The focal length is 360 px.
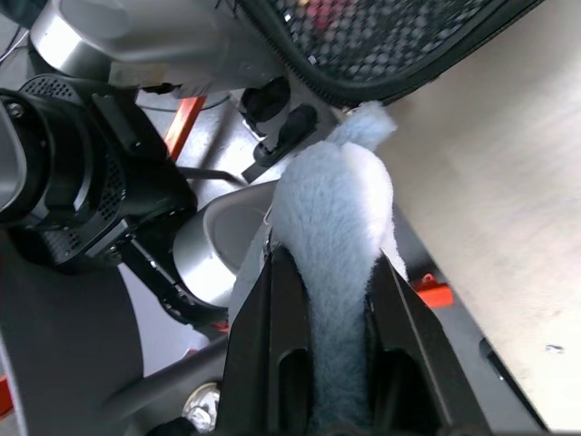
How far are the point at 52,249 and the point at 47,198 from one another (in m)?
0.058

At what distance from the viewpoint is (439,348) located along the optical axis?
6.2cm

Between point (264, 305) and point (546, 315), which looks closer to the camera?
point (264, 305)

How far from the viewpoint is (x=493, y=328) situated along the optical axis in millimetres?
168

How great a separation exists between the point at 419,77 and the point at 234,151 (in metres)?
0.917

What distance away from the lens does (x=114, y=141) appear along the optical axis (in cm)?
22.4

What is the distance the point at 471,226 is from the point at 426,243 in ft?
0.073

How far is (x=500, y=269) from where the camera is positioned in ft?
0.552

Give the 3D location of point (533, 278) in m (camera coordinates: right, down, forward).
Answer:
(0.115, 0.028, 0.165)

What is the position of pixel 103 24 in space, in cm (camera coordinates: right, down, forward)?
(-14.0, -14.9, 27.2)

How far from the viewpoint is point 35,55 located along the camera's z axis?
0.902ft

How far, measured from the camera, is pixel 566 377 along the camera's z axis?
0.528ft

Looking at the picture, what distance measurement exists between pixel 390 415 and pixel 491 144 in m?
0.147

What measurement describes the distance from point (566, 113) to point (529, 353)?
0.111m

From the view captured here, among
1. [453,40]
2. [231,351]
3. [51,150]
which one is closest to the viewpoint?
[231,351]

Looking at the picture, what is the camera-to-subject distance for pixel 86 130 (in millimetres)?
213

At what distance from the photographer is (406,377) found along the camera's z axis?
61 millimetres

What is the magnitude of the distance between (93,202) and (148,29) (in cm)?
17.2

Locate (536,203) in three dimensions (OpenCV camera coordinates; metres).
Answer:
(0.116, -0.007, 0.165)

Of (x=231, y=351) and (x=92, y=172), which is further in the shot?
(x=92, y=172)

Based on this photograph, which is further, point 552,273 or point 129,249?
point 129,249

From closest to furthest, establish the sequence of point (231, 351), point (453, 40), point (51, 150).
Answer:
point (231, 351)
point (453, 40)
point (51, 150)

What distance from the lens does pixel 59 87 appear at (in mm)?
221
